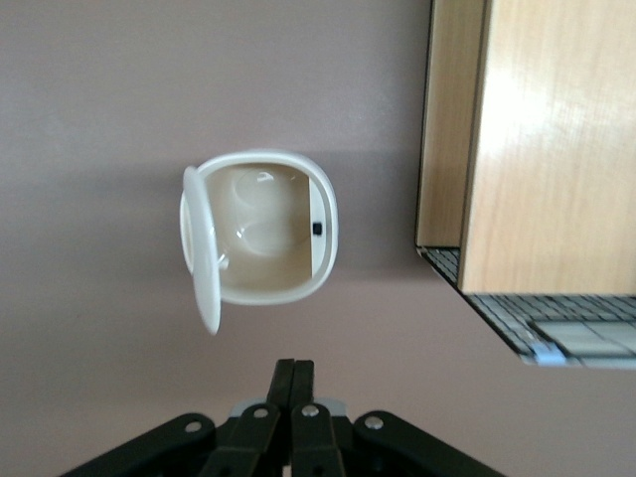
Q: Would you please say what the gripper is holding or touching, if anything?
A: Nothing at all
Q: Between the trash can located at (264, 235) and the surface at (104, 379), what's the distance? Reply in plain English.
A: Around 298 millimeters.
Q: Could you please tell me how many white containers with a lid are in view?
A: Just one
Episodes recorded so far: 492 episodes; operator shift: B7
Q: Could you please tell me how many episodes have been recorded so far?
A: So far, 492 episodes have been recorded.
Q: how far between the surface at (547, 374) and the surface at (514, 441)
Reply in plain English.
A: ~113 millimeters
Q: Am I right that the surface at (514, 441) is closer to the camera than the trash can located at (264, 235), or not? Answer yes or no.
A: no
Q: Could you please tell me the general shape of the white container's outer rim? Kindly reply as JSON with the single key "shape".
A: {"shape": "oval"}
